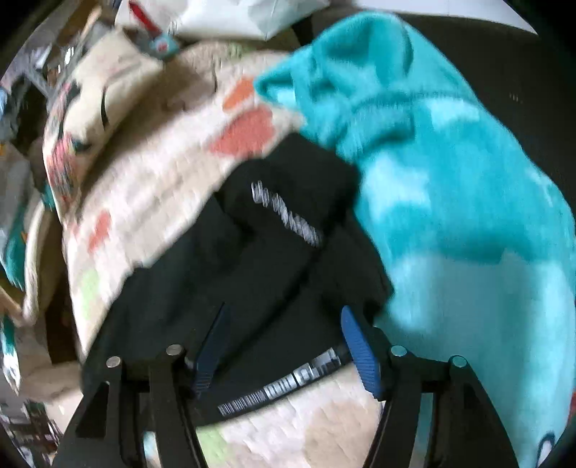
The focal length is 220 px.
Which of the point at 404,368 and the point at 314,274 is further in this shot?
the point at 314,274

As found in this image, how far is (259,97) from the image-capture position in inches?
10.43

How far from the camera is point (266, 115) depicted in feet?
0.832

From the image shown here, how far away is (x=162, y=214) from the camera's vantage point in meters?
0.267

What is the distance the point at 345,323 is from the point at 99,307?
374 millimetres

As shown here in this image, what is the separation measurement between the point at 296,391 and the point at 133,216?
32.5 centimetres

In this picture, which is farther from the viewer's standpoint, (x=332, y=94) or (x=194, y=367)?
(x=332, y=94)

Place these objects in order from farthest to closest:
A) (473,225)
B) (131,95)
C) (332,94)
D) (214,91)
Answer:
(214,91)
(131,95)
(332,94)
(473,225)

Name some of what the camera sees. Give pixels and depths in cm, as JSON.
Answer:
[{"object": "teal fleece blanket", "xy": [450, 198], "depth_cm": 11.5}]

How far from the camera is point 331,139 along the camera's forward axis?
17.1cm

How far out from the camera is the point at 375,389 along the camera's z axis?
0.204 feet

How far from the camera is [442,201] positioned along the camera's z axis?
118mm

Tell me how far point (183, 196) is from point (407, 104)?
27.4cm

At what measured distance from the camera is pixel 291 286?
0.184 metres

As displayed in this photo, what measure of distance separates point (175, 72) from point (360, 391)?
58.4 cm

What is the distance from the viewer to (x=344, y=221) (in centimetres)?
18.1

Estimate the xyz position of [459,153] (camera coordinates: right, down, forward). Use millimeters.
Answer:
(126, -68, 112)

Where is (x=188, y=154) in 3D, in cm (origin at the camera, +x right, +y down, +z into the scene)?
(-13.9, -13.6, 27.9)
